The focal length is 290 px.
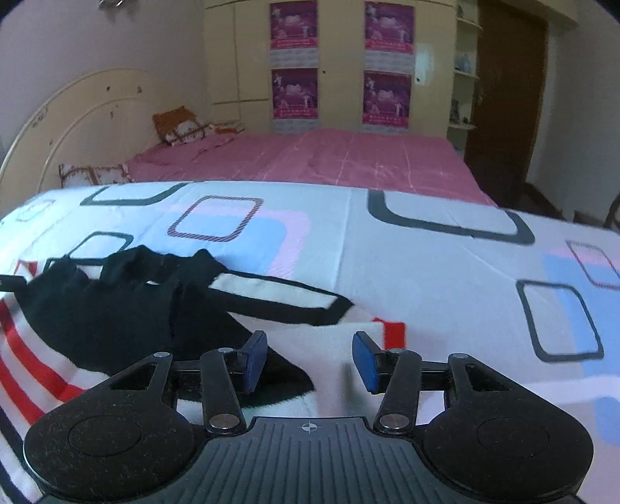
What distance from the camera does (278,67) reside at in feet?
6.259

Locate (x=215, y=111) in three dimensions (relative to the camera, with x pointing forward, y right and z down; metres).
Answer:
(2.175, -0.842, -1.372)

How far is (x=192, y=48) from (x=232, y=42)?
1.111 feet

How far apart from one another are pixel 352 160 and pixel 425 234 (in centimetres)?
99.6

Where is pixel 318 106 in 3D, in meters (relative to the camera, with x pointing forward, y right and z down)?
(2.073, 0.050, -1.298)

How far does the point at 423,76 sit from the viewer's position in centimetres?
177.3

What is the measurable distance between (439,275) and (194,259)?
259 millimetres

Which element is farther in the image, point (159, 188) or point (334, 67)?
point (334, 67)

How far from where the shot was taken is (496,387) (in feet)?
0.220

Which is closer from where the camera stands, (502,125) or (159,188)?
(159,188)

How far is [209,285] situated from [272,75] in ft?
7.607

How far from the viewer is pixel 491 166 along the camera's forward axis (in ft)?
7.868

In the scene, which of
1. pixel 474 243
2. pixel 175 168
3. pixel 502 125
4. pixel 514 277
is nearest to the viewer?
pixel 514 277

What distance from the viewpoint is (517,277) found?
0.271 metres

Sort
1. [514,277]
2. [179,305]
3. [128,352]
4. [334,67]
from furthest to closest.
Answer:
[334,67] → [514,277] → [179,305] → [128,352]

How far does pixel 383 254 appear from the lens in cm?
30.9

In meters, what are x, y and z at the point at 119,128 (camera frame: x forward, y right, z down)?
(1.228, -1.078, -0.783)

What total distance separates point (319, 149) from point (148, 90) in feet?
3.893

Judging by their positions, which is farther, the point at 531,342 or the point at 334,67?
the point at 334,67

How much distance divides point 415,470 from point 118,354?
0.183 metres

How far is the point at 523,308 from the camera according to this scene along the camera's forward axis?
0.235 m

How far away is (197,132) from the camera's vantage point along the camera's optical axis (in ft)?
5.495

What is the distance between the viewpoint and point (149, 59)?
1270 millimetres
